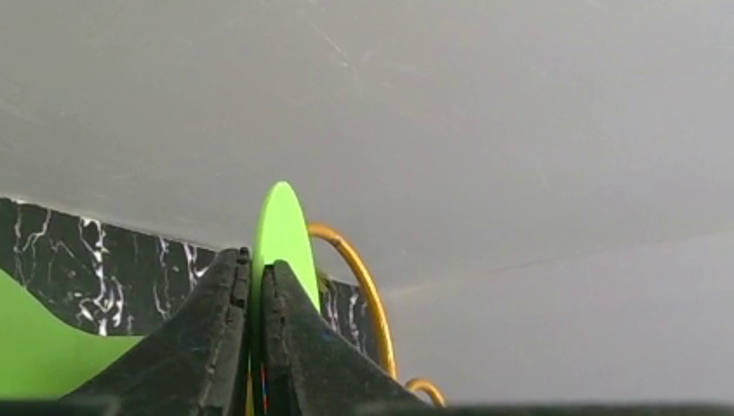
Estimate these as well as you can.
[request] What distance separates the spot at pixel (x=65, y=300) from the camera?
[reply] 546 mm
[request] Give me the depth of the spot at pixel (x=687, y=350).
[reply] 885 mm
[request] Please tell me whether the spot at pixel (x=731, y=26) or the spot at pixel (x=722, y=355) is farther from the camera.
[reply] the spot at pixel (x=722, y=355)
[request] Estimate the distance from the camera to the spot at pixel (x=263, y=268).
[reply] 138 mm
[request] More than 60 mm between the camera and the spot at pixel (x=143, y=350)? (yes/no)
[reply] yes
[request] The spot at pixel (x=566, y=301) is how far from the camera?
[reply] 958 mm
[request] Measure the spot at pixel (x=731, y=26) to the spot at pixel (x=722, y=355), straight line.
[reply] 527 mm
